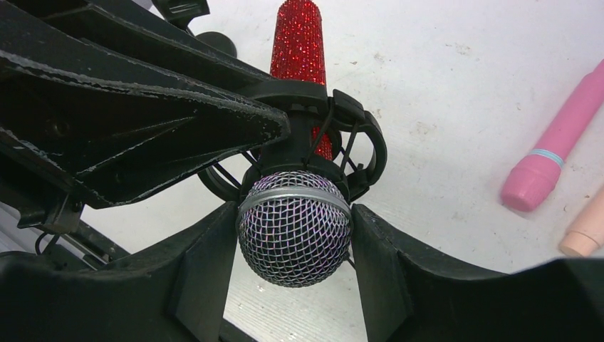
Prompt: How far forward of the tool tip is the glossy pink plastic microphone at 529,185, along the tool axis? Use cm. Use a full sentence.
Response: The along-axis distance from the fingertips to the glossy pink plastic microphone at 529,185 works out to 12.6 centimeters.

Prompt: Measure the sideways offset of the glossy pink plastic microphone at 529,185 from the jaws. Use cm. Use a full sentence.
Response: The lateral offset of the glossy pink plastic microphone at 529,185 from the gripper fingertips is 26.2 centimeters right.

